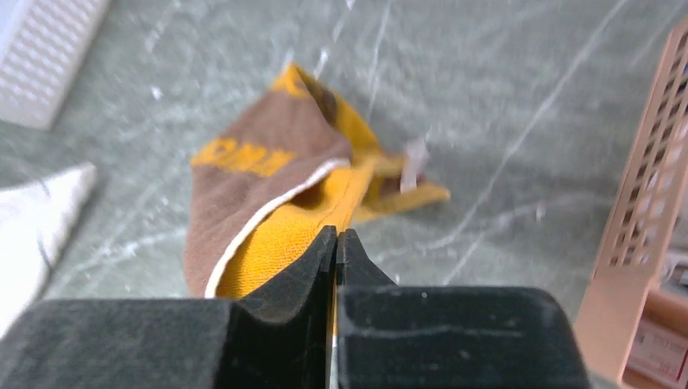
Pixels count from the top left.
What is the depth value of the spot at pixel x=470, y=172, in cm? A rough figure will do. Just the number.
35
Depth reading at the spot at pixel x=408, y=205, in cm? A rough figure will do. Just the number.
35
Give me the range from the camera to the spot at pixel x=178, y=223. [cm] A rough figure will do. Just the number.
40
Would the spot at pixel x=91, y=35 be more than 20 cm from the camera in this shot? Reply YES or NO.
YES
